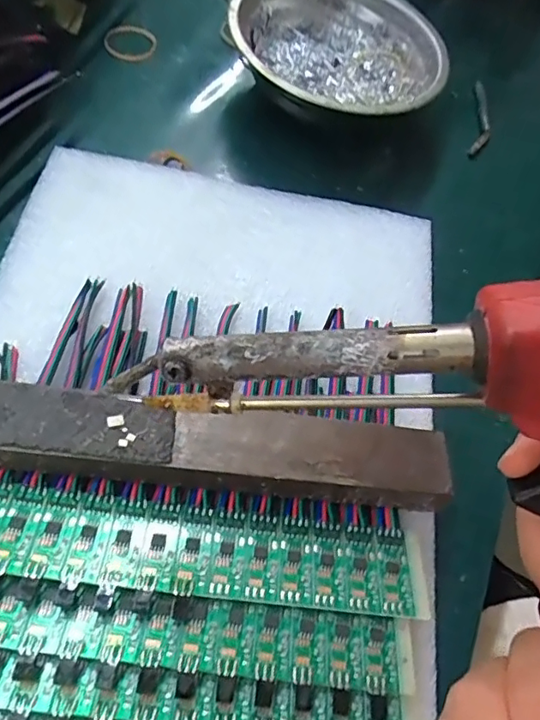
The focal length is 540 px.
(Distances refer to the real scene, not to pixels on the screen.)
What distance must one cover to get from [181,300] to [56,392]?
0.075 metres

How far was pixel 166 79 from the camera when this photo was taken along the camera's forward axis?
34.3 centimetres

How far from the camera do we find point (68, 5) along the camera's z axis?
13.86 inches

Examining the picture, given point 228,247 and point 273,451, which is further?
point 228,247

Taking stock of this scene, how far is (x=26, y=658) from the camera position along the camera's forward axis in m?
0.165

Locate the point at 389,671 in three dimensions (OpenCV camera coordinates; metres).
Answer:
(0.039, 0.102, 0.178)

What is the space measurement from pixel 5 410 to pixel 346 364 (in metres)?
0.126

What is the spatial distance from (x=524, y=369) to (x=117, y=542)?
0.142 meters

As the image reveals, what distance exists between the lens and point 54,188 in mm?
273

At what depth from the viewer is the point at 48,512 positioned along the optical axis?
0.193 meters

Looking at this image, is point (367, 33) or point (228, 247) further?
point (367, 33)

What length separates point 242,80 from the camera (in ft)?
1.097

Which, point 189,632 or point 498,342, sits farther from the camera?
point 189,632

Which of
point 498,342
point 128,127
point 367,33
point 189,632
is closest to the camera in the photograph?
point 498,342

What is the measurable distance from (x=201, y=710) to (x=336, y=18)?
392 millimetres

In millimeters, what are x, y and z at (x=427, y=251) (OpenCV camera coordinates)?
(83, -57, 285)

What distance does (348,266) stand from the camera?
275 millimetres

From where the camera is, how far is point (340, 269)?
0.274 metres

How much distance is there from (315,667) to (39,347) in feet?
0.547

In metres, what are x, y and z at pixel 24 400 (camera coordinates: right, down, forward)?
(-0.089, 0.015, 0.197)

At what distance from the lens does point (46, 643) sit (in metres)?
0.169

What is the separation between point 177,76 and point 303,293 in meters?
0.183

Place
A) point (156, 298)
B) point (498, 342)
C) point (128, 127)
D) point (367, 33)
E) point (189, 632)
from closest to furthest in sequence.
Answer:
1. point (498, 342)
2. point (189, 632)
3. point (156, 298)
4. point (128, 127)
5. point (367, 33)
